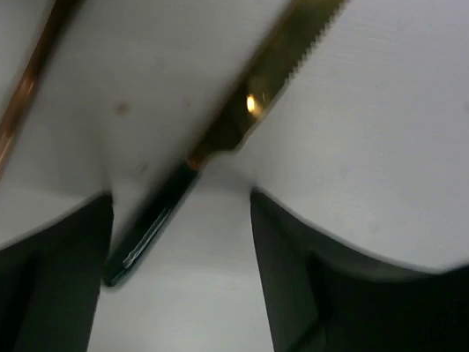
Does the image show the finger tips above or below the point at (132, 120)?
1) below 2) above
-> 1) below
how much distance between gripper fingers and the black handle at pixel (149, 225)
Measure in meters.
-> 0.023 m
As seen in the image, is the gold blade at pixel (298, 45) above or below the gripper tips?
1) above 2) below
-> 1) above
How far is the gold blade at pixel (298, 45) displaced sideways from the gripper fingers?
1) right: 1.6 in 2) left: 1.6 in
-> 1) right: 1.6 in
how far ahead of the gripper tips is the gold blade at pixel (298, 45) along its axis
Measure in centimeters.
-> 2.3 cm
